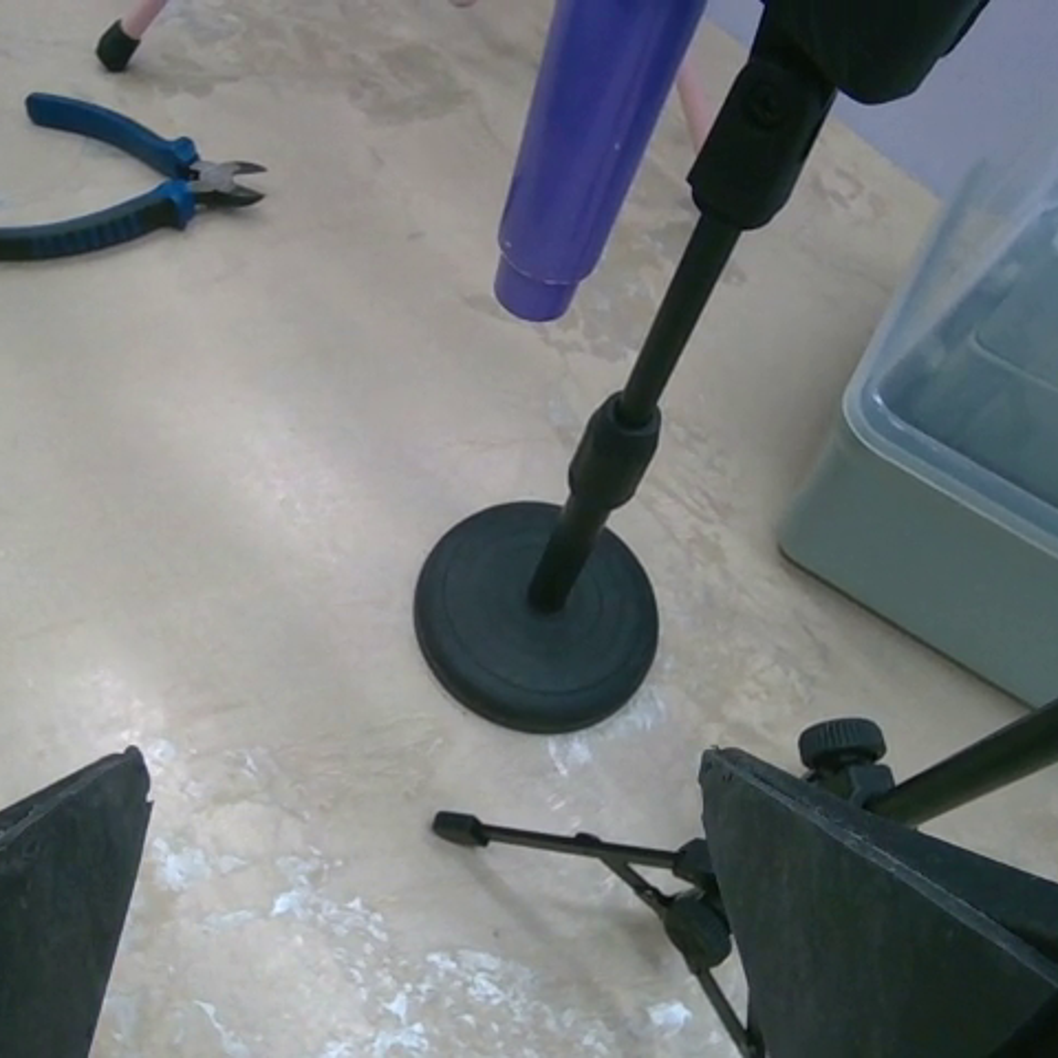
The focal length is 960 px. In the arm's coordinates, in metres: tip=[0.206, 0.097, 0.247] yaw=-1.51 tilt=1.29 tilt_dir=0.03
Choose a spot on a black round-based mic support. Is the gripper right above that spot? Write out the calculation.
Black round-based mic support: at (534, 640)
Going straight down, the gripper lands at: (355, 981)
Error right in the picture: about 0.070 m
Error up in the picture: about 0.134 m
Picture right, in the arm's axes = (cos(yaw), sin(yaw)) = (cos(-1.51), sin(-1.51)) = (0.061, -0.998)
Picture up, in the arm's axes = (-sin(yaw), cos(yaw)) = (0.998, 0.061)
Move = error right * picture right + error up * picture up = 0.070 * (0.061, -0.998) + 0.134 * (0.998, 0.061) = (0.138, -0.062) m
Target = tip + move = (0.206, 0.097) + (0.138, -0.062) = (0.344, 0.035) m
Length of the move = sqrt(0.138^2 + (-0.062)^2) = 0.151 m
Lined up (within 0.02 m)? 0.151 >= 0.02, so no
